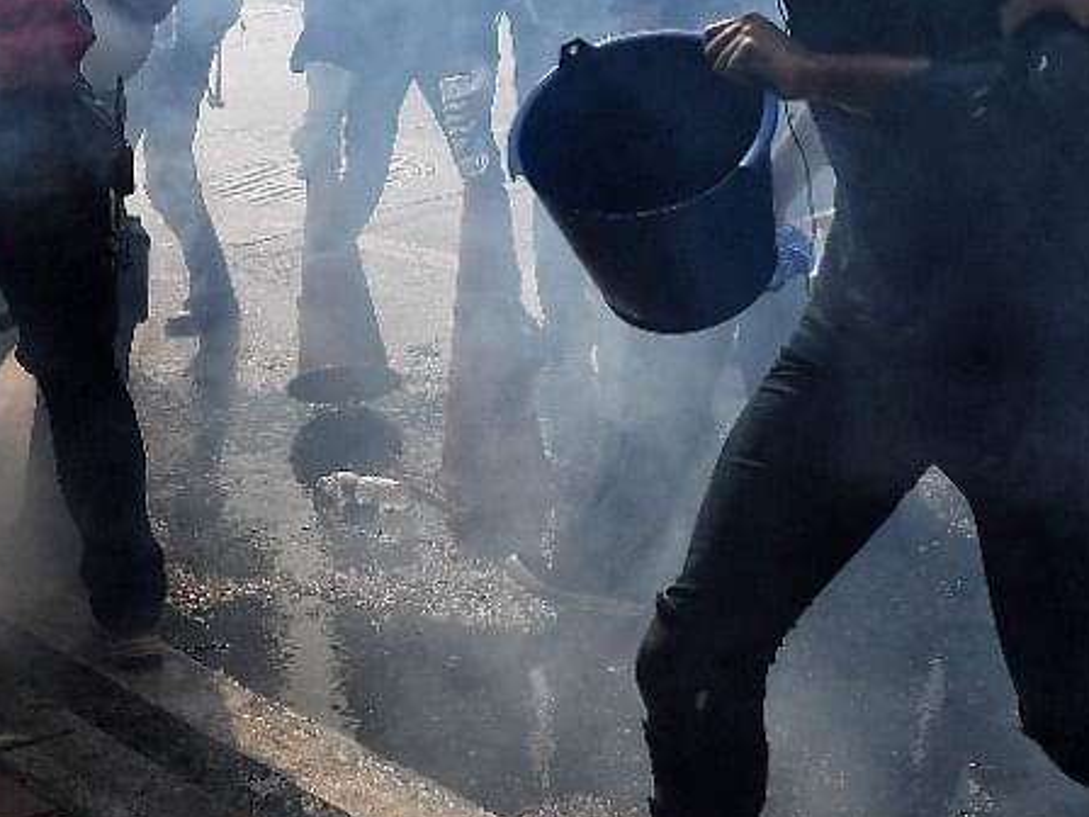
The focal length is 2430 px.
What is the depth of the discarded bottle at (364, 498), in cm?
558.2
